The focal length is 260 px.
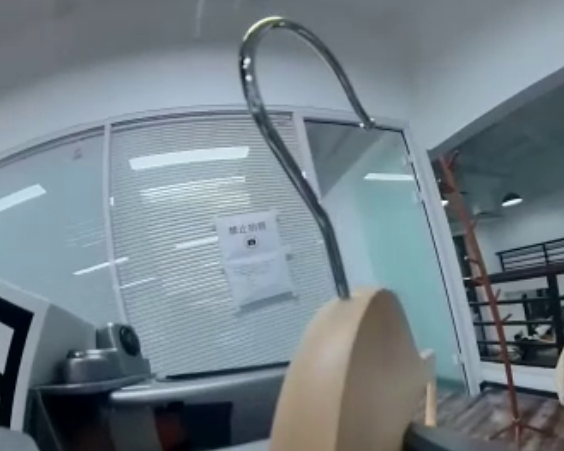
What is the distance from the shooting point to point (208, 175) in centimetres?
154.2

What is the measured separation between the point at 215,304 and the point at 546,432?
2.091 meters

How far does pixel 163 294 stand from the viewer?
1.306 meters

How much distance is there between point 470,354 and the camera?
1.519 metres

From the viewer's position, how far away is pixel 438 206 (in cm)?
188.3

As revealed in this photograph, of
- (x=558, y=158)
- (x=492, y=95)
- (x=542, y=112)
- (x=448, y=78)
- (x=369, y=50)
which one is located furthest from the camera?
(x=558, y=158)

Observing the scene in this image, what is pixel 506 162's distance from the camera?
16.709ft

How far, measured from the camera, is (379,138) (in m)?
2.085

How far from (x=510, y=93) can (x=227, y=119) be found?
183.8cm

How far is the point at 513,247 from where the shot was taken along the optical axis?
231.94 inches

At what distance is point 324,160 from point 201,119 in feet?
2.818

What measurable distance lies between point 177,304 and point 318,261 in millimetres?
789

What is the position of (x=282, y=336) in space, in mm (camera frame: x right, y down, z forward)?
(-26, 592, 1350)

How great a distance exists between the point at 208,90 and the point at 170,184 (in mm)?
685

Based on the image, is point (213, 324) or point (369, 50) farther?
point (369, 50)

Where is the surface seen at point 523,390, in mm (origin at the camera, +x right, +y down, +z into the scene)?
(1735, 1194, 1077)

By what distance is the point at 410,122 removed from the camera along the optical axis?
2098 mm

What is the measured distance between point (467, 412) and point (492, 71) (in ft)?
8.653

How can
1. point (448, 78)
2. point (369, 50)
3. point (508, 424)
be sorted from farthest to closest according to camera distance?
point (369, 50) > point (448, 78) > point (508, 424)

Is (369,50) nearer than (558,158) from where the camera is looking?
Yes

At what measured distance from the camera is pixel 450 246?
1791 millimetres

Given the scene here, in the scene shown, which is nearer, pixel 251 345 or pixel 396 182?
pixel 251 345

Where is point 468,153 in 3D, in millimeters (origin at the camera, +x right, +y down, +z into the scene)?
(4163, -1962, 5089)
